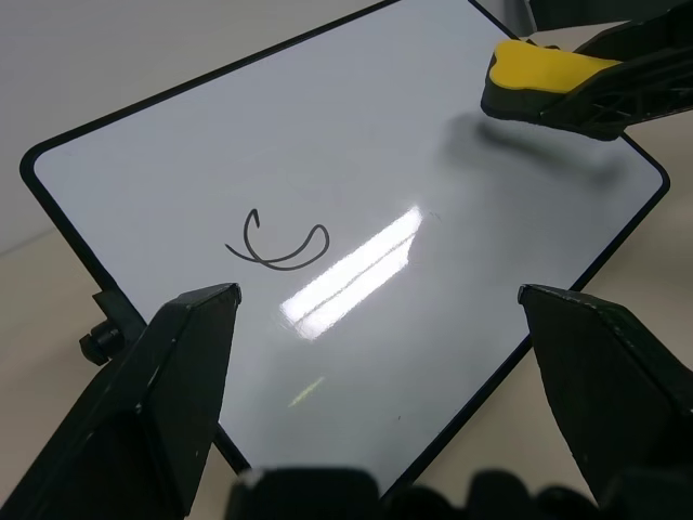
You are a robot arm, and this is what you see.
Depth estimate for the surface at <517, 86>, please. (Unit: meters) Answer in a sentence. The surface at <517, 86> appears at a camera distance of 0.19 meters.
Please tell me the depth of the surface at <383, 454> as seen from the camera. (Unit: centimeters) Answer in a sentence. From the lens, the surface at <383, 454> is about 16 centimeters away.
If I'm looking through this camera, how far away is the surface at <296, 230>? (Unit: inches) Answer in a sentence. Looking through the camera, the surface at <296, 230> is about 7 inches away.
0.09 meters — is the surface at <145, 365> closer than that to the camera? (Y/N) Y.
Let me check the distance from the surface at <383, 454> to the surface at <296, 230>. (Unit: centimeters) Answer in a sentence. In the real scene, the surface at <383, 454> and the surface at <296, 230> are separated by 10 centimeters, point to point.
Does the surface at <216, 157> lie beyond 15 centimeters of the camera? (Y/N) Y.
